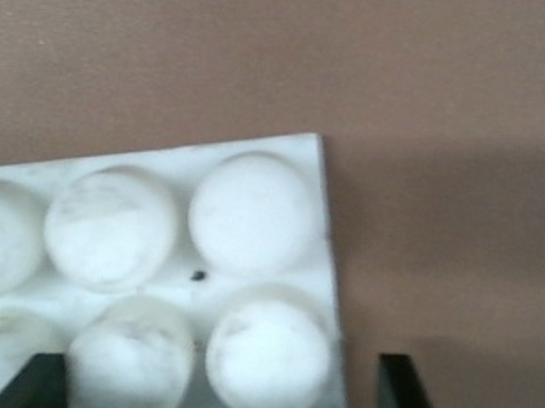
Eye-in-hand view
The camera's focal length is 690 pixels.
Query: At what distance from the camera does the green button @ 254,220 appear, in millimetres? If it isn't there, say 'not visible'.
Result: not visible
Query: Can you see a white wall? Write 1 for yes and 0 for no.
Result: 0
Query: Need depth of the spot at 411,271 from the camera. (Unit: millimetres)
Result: 170 mm.
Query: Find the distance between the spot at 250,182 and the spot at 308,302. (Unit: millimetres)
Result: 32 mm.
